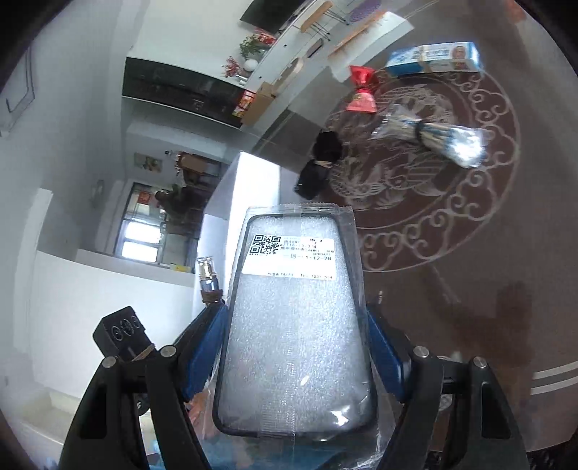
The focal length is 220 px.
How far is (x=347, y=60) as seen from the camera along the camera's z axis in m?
0.30

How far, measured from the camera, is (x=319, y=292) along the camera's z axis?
0.372 feet

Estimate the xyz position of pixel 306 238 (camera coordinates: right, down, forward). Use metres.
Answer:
(0.009, -0.006, 0.141)

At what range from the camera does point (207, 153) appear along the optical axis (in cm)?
402.0

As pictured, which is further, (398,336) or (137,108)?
(137,108)

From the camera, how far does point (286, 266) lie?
0.13 m

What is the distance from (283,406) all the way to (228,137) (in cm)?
472.2

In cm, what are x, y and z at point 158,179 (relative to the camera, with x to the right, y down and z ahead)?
(-313.4, -161.3, 437.9)

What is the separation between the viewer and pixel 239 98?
2632 mm

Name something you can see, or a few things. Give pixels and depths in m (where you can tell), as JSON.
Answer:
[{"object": "red wrapped packet", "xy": [361, 92], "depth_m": 0.256}, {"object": "clear plastic bag", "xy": [294, 325]}]

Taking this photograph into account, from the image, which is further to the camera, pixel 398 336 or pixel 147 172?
pixel 147 172

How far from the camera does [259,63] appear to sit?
7.029 feet

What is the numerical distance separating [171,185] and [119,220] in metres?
1.51

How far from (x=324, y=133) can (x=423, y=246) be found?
22.0 centimetres

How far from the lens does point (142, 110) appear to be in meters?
2.66

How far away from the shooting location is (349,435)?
0.221ft

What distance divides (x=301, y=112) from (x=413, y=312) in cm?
47.3

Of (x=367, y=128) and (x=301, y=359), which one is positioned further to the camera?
(x=367, y=128)
